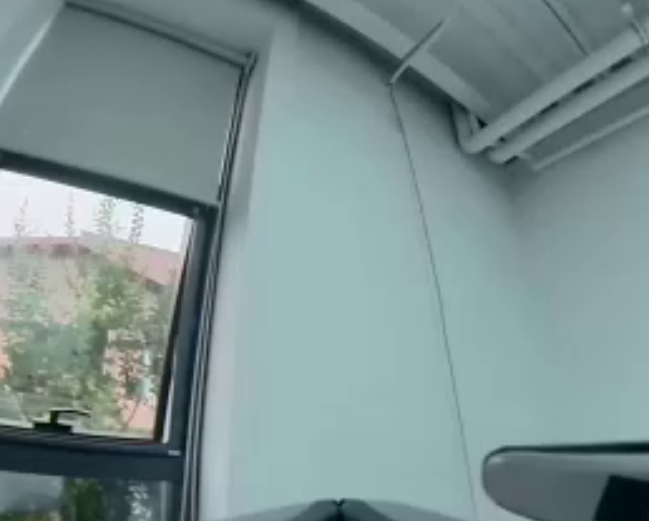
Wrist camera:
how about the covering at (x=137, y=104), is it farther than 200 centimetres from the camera no
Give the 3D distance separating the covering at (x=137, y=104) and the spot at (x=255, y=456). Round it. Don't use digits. one hundred thirteen centimetres
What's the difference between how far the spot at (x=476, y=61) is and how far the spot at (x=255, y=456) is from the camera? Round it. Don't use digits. one hundred centimetres
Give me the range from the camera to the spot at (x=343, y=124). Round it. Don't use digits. one hundred thirty-seven centimetres
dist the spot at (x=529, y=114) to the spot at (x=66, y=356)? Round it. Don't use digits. two hundred five centimetres
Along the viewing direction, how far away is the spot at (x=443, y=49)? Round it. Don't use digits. one hundred sixty-nine centimetres
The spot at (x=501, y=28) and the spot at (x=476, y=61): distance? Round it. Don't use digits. twenty-one centimetres
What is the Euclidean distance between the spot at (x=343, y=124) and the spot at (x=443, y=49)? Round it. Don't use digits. seventy-nine centimetres
